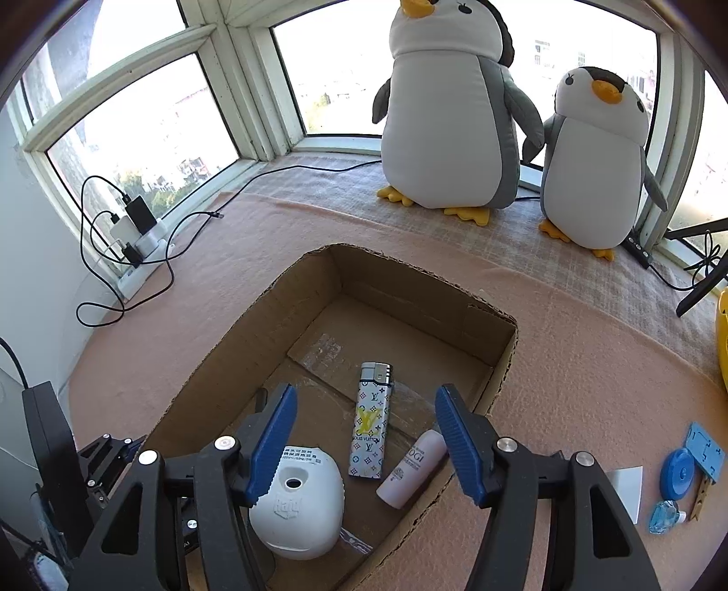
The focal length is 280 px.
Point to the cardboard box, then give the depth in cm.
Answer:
(501, 344), 17.1 cm

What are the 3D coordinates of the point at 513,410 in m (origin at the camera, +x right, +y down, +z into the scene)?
(0.110, 0.070, 0.180)

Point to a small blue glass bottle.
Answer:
(663,515)

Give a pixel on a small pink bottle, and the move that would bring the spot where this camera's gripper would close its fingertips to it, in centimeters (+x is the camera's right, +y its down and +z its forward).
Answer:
(412,468), offset (2.7, 5.6, 2.2)

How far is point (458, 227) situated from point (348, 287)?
15.2 centimetres

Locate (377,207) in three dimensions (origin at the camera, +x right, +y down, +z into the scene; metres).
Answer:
(0.016, -0.144, 0.350)

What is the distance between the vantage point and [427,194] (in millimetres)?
308

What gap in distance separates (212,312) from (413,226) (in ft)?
0.842

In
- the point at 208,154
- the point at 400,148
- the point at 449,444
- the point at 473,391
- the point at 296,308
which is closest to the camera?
the point at 449,444

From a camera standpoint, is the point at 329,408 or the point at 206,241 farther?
the point at 206,241

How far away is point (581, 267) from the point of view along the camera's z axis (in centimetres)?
23.9

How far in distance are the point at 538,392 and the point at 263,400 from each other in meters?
0.222

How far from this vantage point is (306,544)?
0.107 meters

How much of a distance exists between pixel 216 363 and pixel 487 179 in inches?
12.47

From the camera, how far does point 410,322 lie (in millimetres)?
231

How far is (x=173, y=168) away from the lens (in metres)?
0.417

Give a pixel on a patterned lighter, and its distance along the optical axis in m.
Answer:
[369,423], 0.180 m

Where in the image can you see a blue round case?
(678,473)

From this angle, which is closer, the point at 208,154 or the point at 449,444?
the point at 449,444

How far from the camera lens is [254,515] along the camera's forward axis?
11.4 centimetres

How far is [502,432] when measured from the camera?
0.173 m

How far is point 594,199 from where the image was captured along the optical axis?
0.199 m
